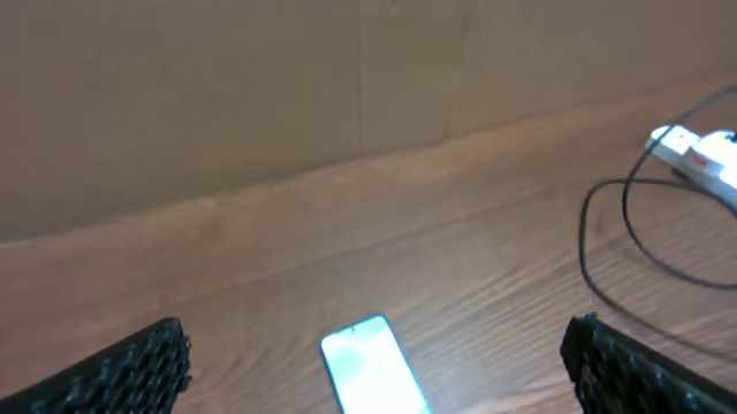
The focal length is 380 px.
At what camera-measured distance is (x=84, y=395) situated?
63 mm

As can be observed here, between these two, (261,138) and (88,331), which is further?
(261,138)

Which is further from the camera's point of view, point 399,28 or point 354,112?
point 354,112

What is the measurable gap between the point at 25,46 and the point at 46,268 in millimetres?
269

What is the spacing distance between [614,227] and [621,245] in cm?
2.9

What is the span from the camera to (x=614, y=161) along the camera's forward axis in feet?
1.84

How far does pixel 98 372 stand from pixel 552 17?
614 millimetres

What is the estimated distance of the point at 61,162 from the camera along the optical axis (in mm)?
483

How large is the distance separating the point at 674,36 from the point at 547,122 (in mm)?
241

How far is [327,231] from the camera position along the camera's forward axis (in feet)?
1.63

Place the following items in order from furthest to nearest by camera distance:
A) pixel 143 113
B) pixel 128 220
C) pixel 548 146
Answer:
pixel 548 146, pixel 128 220, pixel 143 113

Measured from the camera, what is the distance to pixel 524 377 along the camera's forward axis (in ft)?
1.19

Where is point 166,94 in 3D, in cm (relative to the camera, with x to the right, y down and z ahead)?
(-24.8, -13.8, 45.1)

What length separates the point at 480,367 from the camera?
1.217 feet

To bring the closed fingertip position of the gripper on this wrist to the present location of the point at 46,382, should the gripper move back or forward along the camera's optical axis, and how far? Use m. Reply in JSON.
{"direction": "back", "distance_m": 0.033}

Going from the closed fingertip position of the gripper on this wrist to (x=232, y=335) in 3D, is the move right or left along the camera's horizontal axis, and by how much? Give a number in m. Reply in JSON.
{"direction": "left", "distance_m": 0.150}

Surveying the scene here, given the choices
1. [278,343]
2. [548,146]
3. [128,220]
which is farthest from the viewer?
[548,146]

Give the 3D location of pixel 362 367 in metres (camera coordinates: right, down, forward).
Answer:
(-0.008, 0.158, 0.369)

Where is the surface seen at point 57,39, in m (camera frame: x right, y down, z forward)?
(-0.325, -0.175, 0.384)

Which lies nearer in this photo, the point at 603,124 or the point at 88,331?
the point at 88,331

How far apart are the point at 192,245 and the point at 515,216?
0.43 meters

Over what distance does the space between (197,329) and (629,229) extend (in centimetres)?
53.4

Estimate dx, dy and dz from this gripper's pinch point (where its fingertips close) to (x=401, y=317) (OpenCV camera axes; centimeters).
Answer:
(3.5, 8.7, 31.5)

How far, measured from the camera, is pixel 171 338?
3.48 inches

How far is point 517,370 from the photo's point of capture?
368mm

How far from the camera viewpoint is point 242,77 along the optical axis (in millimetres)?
458

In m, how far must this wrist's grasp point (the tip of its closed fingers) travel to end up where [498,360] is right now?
0.33
